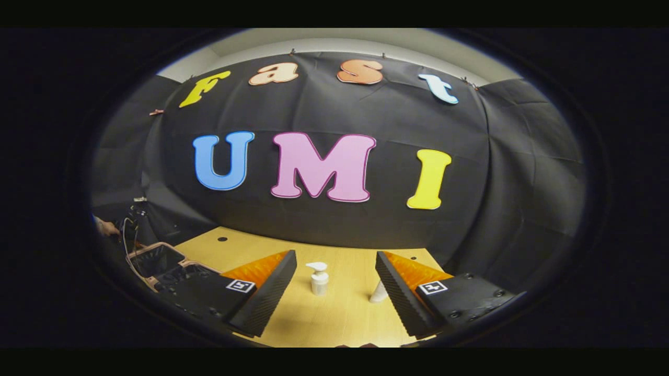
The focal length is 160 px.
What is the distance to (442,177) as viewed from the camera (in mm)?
543

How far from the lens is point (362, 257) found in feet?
2.091

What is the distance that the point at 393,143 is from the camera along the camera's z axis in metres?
0.518

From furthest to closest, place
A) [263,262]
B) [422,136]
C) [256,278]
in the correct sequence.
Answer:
1. [422,136]
2. [263,262]
3. [256,278]

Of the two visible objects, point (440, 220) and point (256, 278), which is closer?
point (256, 278)

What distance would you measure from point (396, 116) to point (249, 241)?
0.913m

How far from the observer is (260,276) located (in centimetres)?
8.9

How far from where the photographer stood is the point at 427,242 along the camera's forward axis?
2.163 ft

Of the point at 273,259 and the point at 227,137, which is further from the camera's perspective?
the point at 227,137

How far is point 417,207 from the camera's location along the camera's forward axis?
23.53 inches

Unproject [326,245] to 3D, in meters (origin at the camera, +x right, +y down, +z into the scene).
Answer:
(-0.039, 0.231, 0.701)

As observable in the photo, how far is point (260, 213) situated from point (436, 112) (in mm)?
938

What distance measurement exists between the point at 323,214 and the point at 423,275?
55.4 cm

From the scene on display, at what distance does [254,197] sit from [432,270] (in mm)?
677

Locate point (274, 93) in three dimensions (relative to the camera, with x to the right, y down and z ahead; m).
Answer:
(-0.251, -0.505, 0.459)

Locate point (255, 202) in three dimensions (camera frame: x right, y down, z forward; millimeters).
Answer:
(-344, 9, 626)

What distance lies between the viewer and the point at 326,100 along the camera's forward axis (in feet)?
1.561

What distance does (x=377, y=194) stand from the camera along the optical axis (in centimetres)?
58.9

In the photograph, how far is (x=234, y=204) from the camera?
627mm

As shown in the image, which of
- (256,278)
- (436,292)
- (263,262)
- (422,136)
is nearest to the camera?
(436,292)

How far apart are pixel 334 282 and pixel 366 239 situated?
0.268 metres

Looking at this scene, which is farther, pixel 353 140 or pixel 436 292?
pixel 353 140

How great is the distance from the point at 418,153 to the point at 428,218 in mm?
324
